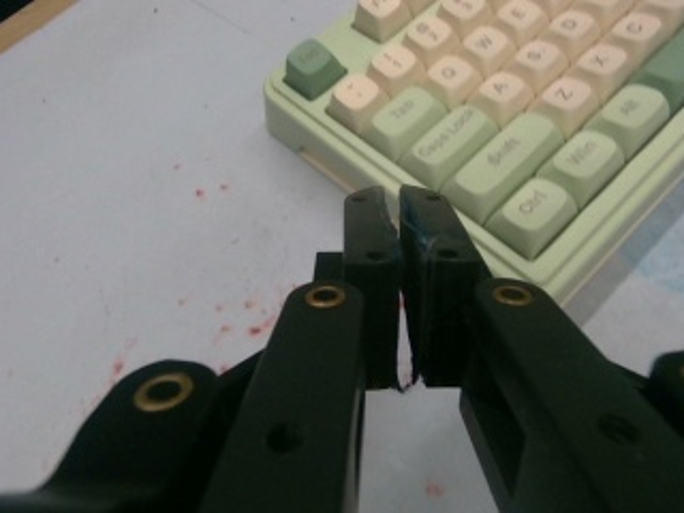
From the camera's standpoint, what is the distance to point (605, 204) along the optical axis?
0.439 ft

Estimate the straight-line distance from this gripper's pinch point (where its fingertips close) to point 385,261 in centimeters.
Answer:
2.5

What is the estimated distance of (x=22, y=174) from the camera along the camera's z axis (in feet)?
0.83

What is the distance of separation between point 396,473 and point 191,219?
0.441 feet

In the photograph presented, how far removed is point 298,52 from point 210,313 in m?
0.10

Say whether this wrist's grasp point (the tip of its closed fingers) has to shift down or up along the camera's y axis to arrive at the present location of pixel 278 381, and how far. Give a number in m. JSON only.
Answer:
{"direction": "down", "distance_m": 0.021}

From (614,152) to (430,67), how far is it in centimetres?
7.3

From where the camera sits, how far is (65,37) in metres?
0.32

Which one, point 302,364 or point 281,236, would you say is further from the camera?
point 281,236

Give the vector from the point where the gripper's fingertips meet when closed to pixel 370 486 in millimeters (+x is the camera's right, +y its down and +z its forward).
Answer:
(-2, 72, 28)

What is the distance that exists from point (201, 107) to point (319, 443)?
0.740 feet

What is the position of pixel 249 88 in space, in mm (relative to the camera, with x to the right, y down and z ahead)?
(-47, -86, 240)

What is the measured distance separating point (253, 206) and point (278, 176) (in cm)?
1.8

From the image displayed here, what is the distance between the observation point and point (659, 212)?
15.0 cm

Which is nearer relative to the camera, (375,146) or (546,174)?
(546,174)

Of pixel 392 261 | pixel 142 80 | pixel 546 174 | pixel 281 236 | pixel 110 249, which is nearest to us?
pixel 392 261

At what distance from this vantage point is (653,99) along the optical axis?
13.8cm

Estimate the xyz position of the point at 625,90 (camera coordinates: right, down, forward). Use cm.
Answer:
(9.1, -5.3, 14.3)

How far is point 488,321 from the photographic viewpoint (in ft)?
0.24

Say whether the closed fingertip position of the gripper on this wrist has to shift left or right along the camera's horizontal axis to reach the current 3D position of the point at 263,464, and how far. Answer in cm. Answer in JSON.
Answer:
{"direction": "left", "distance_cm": 1.9}

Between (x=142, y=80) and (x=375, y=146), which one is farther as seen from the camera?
(x=142, y=80)

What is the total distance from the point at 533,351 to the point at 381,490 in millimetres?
90

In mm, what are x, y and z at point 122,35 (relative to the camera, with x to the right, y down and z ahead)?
(-138, -140, 299)

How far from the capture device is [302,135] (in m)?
0.19

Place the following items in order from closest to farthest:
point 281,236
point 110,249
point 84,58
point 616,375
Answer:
1. point 616,375
2. point 281,236
3. point 110,249
4. point 84,58

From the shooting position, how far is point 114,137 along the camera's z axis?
24.9 cm

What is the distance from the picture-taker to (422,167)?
5.89 inches
